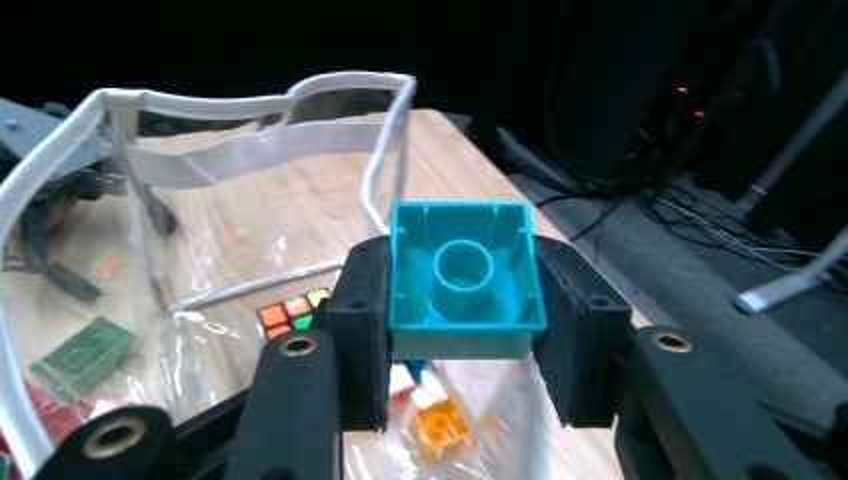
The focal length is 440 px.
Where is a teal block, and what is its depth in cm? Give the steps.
Position in the image: (79, 365)
Opposite edges: (71, 338), (103, 381)
Size in the image = sqrt((103 - 71)^2 + (381 - 338)^2) = 54 px
Actual size: about 3.8 cm
Depth = focal length * actual size / size in the image = 440 * 3.8 / 54 = 31.0 cm
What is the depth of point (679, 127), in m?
1.741
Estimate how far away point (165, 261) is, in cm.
40.0
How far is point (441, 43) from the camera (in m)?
1.500
